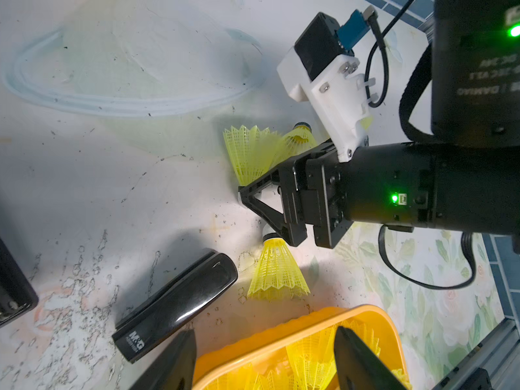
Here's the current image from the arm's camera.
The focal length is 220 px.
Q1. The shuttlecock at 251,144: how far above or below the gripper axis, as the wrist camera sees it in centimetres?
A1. Up 3.7 centimetres.

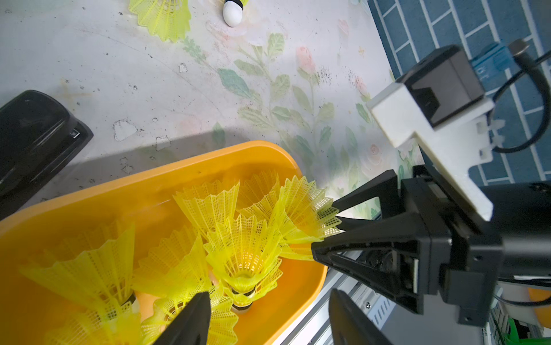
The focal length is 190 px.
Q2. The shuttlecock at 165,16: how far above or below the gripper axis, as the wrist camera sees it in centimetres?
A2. Up 15.0 centimetres.

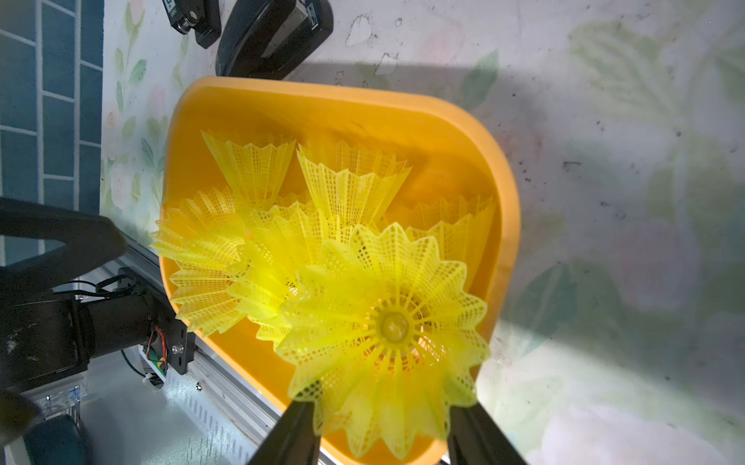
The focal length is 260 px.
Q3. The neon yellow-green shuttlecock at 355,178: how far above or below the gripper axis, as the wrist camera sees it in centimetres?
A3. Up 5.2 centimetres.

